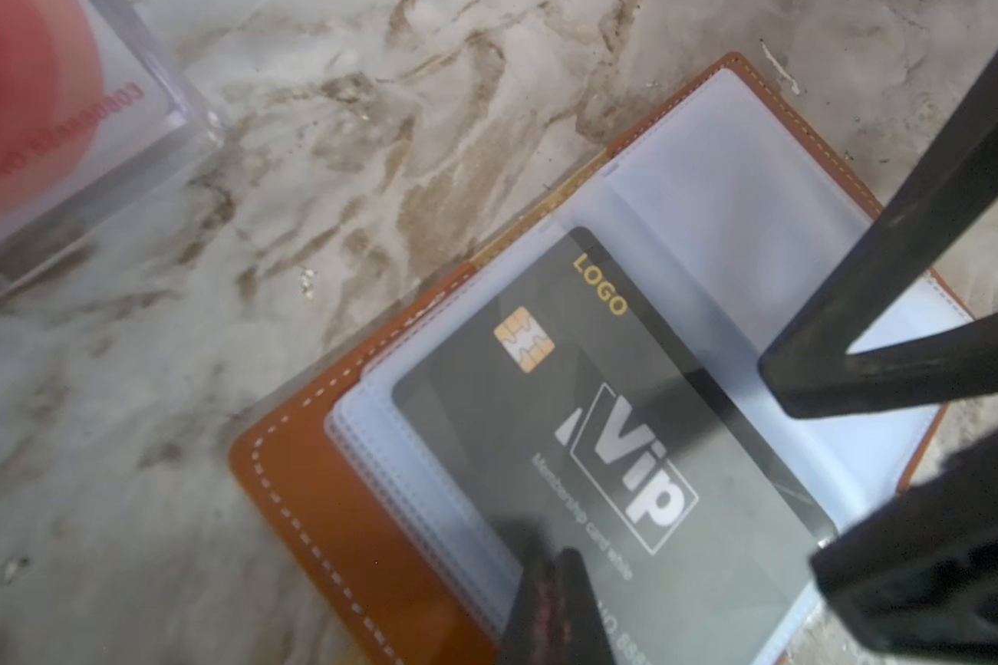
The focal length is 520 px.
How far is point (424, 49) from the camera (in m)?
0.131
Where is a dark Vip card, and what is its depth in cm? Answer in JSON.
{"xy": [574, 419], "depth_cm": 10.8}
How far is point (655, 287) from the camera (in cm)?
12.0
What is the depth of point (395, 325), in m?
0.109
